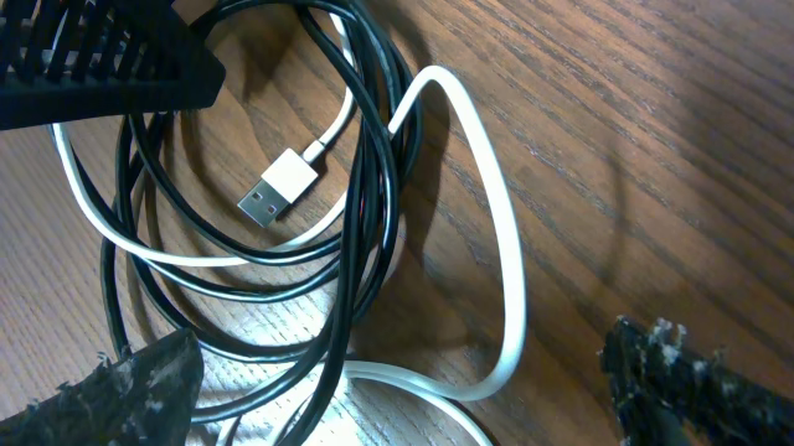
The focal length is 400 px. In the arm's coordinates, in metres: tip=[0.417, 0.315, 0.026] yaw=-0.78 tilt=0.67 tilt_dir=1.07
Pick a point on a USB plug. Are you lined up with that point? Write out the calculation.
USB plug: pixel (290, 175)
Spot straight below the gripper: (414, 355)
Gap right in the picture ≈ -0.041 m
Gap up in the picture ≈ 0.059 m
Picture right, in the arm's axes = (cos(yaw), sin(yaw)) = (cos(-0.78), sin(-0.78)) = (0.711, -0.703)
Picture up, in the arm's axes = (-sin(yaw), cos(yaw)) = (0.703, 0.711)
Move = gap right × picture right + gap up × picture up = -0.041 × (0.711, -0.703) + 0.059 × (0.703, 0.711) = (0.012, 0.071) m
Goal = tip + move = (0.417, 0.315) + (0.012, 0.071) = (0.429, 0.386) m
Distance to move = √(0.012² + 0.071²) = 0.072 m
Lined up (within 0.02 m)? 0.072 ≥ 0.02, so no
